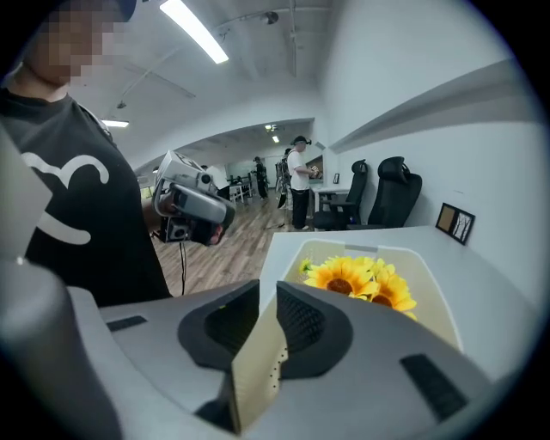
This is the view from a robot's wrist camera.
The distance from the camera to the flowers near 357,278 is 14 cm.
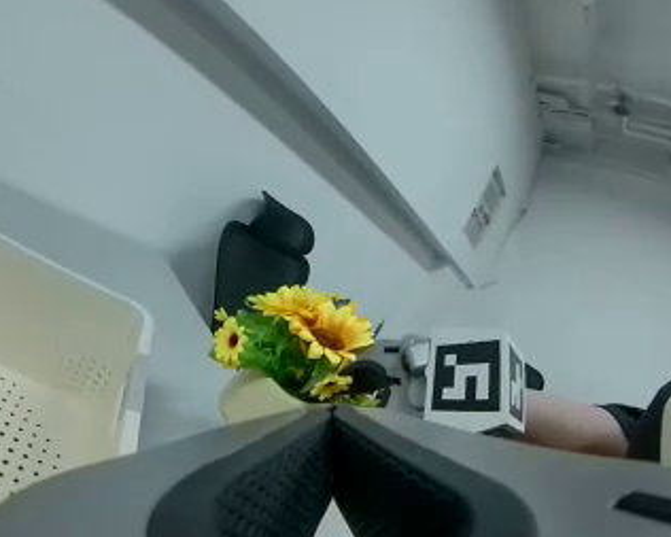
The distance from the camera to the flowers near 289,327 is 29 cm.
